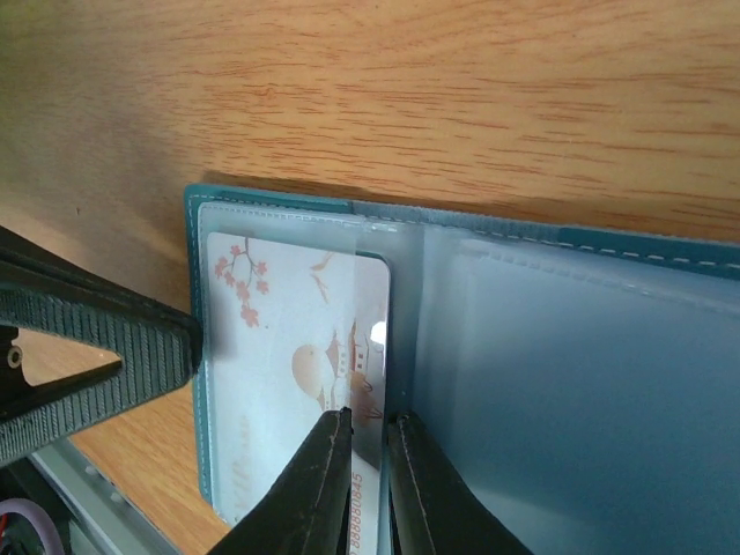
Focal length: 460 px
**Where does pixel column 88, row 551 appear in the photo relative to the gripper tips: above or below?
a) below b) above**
a

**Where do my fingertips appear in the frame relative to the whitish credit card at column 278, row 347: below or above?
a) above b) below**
b

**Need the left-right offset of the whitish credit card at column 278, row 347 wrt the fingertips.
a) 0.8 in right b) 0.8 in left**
b

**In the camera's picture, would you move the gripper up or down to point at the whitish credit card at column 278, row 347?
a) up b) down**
a

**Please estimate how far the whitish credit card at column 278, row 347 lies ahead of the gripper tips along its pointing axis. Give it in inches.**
0.7 in.

